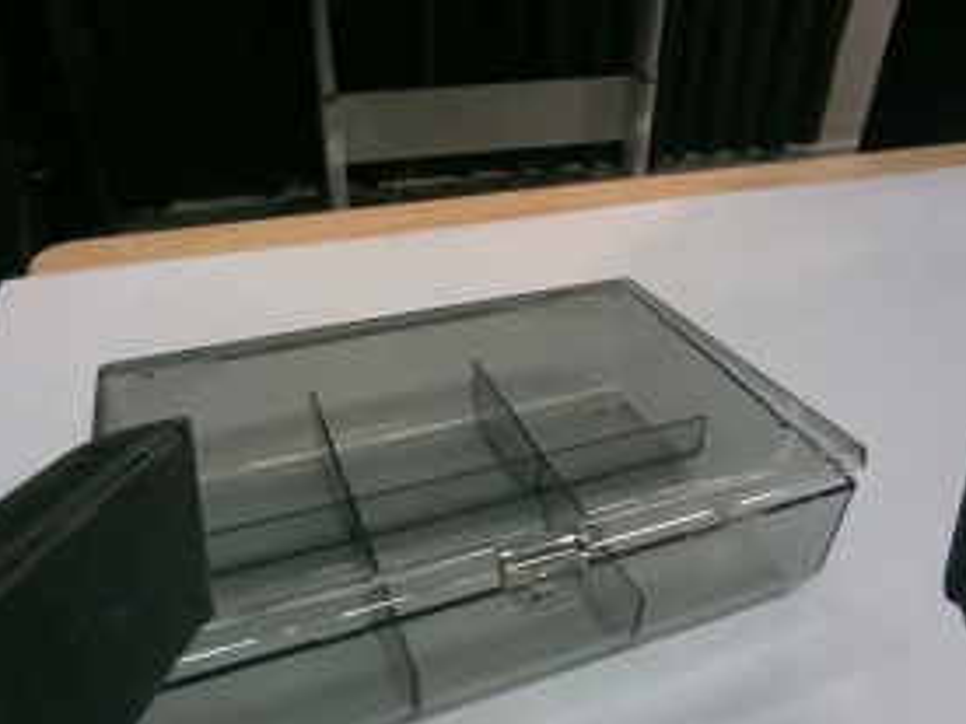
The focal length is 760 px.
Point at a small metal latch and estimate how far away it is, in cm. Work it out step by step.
Location: (547, 554)
Opposite edges: (500, 573), (593, 555)
Size in the image = sqrt((593 - 500)**2 + (573 - 555)**2) = 95 px
True size ~ 2.2 cm
Distance from the camera = focal length * true size / size in the image = 760 * 2.2 / 95 = 17.6 cm
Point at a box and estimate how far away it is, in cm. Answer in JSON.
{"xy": [516, 480], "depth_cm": 24.2}
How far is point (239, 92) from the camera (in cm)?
192.9
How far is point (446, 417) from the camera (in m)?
0.285
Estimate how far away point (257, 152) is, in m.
2.040
